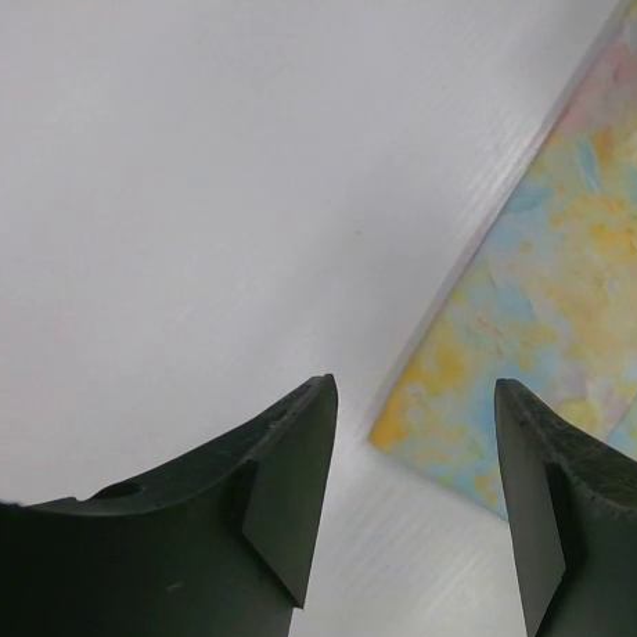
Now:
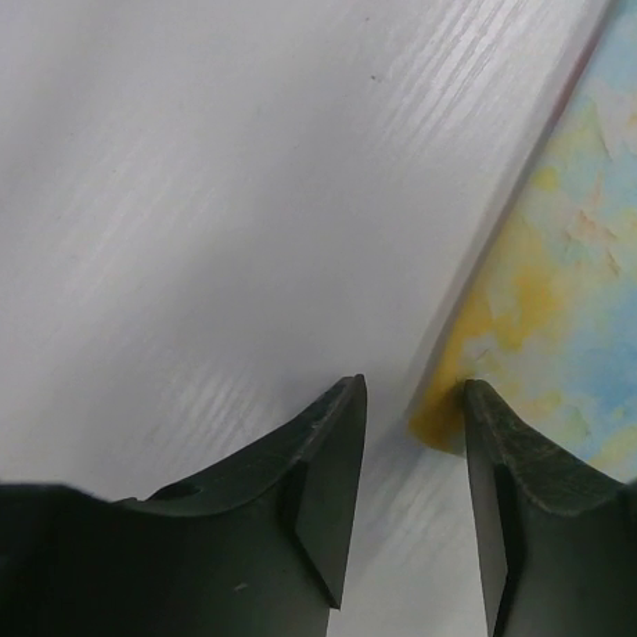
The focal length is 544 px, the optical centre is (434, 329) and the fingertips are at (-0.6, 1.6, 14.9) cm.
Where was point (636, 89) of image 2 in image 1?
[512, 251]
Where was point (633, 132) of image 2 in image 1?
[511, 274]
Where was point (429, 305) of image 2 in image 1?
[386, 362]
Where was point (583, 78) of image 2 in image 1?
[481, 245]
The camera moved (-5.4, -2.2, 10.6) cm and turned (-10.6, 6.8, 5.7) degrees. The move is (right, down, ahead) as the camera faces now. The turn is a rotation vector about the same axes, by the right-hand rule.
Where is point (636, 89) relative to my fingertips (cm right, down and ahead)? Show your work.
Match in image 1: (512, 251)
Lens distortion: small
Corrected for the turn = (512, 251) rotated by (10.6, -6.8, -5.7) degrees = (435, 141)
Disparity in x = 435 - 636 = -201 px
Pixels from centre = 435 - 434 = 1 px
Depth = (focal length * move right - pixels from centre * move ahead) / disparity = (544 * (-5.4) - 1 * 10.6) / (-201) = (-2937.6 - 10.6) / (-201) = -2948.2 / (-201) = 14.7 cm
Right of the camera = (x - centre x) * depth / focal length = (636 - 434) * 14.7 / 544 = 5.5 cm
Down from the camera = (y - centre y) * depth / focal length = (89 - 329) * 14.7 / 544 = -6.5 cm
From the fingertips = (right, down, depth) - fingertips = (5.5, -6.5, 14.7) - (-0.6, 1.6, 14.9) = (6.1, -8.1, -0.2) cm
Between the fingers? no
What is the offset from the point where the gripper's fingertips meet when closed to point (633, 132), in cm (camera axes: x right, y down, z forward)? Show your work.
Match in image 1: (511, 274)
Lens distortion: small
Corrected for the turn = (511, 274) rotated by (10.6, -6.8, -5.7) degrees = (436, 166)
Disparity in x = 436 - 633 = -197 px
Pixels from centre = 436 - 434 = 2 px
Depth = (focal length * move right - pixels from centre * move ahead) / disparity = (544 * (-5.4) - 2 * 10.6) / (-197) = (-2937.6 - 21.2) / (-197) = -2958.8 / (-197) = 15.0 cm
Right of the camera = (x - centre x) * depth / focal length = (633 - 434) * 15.0 / 544 = 5.5 cm
Down from the camera = (y - centre y) * depth / focal length = (132 - 329) * 15.0 / 544 = -5.4 cm
From the fingertips = (right, down, depth) - fingertips = (5.5, -5.4, 15.0) - (-0.6, 1.6, 14.9) = (6.1, -7.0, 0.1) cm
Between the fingers? no
